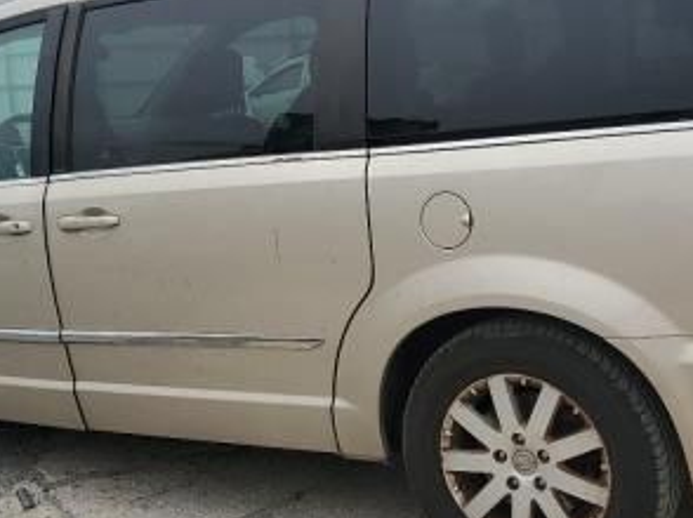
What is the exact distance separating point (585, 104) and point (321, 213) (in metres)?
0.79

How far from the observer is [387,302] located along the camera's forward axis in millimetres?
3280

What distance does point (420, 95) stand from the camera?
324 centimetres

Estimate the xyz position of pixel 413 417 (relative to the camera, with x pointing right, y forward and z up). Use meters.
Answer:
(0.18, 3.32, -0.43)

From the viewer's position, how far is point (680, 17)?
2.90m

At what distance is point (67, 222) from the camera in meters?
3.88

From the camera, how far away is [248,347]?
361 centimetres

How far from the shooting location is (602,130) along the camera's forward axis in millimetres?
2933

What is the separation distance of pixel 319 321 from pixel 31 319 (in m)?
1.18

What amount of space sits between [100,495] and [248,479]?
1.69 ft

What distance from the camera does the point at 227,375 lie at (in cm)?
370

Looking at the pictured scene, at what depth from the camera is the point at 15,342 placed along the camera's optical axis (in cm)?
419

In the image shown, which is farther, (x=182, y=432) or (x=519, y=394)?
(x=182, y=432)

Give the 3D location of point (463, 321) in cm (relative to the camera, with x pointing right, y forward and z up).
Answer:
(31, 324, -17)

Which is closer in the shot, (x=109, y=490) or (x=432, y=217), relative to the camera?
(x=432, y=217)

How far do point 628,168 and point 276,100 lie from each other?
1.10 metres

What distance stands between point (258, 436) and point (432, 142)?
111 centimetres

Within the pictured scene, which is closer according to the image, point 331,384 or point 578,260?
point 578,260

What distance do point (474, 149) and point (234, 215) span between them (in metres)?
0.77

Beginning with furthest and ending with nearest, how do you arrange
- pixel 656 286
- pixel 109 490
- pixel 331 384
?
1. pixel 109 490
2. pixel 331 384
3. pixel 656 286

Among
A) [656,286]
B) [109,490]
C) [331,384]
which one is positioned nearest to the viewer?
[656,286]

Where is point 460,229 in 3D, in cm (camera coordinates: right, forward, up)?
(29, 312, 7)

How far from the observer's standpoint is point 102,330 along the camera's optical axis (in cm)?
393
